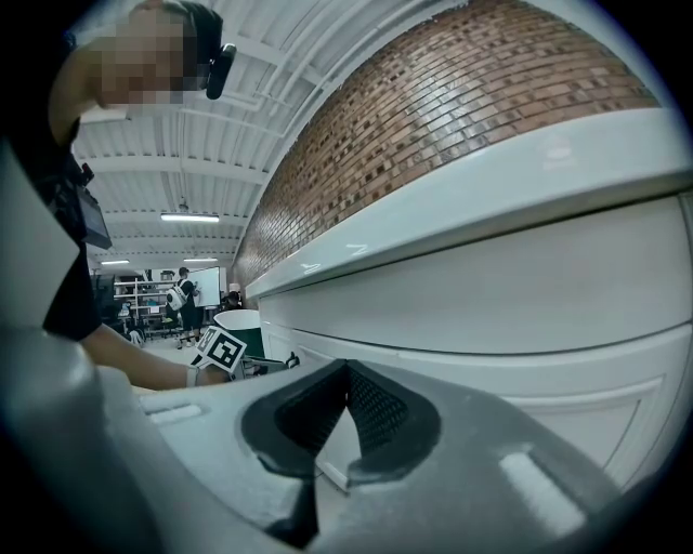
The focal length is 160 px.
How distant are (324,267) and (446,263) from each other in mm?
129

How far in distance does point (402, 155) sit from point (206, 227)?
4.869m

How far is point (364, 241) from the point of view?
144 mm

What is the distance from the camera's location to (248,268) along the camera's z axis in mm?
3131

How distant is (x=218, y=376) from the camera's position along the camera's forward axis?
0.793ft

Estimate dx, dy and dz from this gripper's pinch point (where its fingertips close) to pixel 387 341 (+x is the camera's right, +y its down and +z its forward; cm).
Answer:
(5.3, 1.7, 6.9)

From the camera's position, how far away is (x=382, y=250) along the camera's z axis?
0.133 meters

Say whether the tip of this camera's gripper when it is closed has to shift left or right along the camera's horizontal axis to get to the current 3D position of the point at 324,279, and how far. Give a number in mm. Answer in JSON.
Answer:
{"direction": "left", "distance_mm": 27}

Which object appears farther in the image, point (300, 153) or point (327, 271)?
point (300, 153)

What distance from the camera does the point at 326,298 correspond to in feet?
0.851

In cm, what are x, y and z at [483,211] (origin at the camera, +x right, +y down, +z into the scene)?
(8.0, -4.0, 7.5)

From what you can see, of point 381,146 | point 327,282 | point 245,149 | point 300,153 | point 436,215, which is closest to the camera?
point 436,215

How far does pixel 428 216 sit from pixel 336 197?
0.999 metres

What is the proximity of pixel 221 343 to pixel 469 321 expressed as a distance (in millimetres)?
377

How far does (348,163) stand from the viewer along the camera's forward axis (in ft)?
2.896

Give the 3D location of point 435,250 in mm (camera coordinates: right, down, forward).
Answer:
(78, -25, 131)

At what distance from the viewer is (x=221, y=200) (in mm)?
2732

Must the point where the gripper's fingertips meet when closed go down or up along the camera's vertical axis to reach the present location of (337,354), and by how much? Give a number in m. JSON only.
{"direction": "down", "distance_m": 0.066}

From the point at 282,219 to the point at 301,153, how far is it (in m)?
0.712

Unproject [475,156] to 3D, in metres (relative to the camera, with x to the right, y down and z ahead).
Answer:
(0.081, -0.077, 0.071)

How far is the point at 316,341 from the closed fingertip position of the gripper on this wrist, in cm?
20.3

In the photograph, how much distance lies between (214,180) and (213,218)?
30.95 inches

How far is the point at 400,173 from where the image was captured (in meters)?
0.642

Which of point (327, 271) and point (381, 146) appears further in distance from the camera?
point (381, 146)

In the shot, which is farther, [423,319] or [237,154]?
[237,154]

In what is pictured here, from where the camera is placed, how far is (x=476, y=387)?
10.2 cm

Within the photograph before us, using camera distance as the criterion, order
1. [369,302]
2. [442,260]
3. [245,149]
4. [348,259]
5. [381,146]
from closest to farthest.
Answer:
[442,260] < [348,259] < [369,302] < [381,146] < [245,149]
